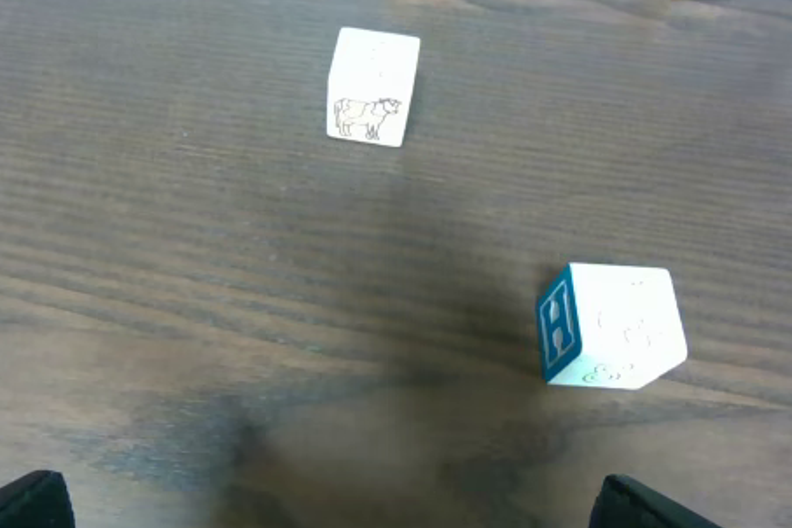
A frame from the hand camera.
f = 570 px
Operator: Quick check: the cow-picture cube at [373, 88] wider than 0.017 meters? Write 1 for yes and 0 for no.
Robot: 1
Operator: Measure the straight-line distance from the cow-picture cube at [373, 88] to the blue-sided cube at [609, 326]. A rough figure will do.
Robot: Around 0.11 meters, point to point.
